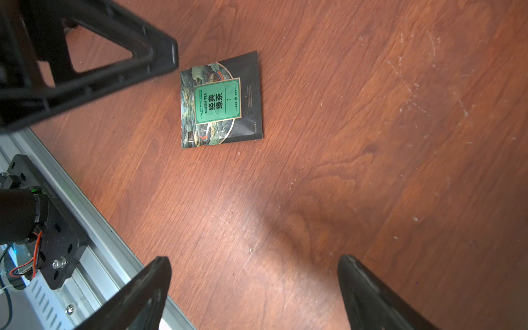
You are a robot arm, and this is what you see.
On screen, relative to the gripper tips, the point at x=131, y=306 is lower.
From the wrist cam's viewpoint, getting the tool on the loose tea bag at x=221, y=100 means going up.
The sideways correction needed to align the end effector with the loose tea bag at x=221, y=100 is 1.4in to the left.
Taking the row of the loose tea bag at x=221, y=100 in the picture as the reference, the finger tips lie below it.
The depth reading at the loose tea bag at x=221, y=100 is 7.3in.
